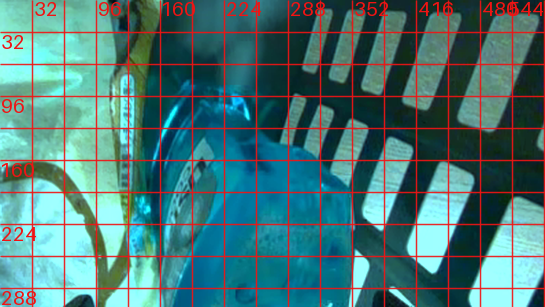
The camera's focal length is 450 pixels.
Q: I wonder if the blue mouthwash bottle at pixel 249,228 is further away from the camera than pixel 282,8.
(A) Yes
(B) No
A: B
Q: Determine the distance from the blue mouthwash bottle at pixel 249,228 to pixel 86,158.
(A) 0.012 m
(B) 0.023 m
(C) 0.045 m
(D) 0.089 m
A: D
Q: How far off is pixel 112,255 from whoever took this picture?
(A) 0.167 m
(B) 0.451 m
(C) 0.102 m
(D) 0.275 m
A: A
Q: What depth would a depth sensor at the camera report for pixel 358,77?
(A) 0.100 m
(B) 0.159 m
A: B
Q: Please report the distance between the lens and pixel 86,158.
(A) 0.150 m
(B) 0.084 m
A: A
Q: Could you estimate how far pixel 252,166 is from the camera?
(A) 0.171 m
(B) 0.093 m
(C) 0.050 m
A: B
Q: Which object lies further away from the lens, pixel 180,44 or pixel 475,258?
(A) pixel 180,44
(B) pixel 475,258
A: A
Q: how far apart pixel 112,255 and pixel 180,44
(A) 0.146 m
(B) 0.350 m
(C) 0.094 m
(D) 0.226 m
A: C
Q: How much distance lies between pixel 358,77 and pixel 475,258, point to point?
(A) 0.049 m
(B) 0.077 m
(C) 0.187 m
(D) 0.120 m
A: B
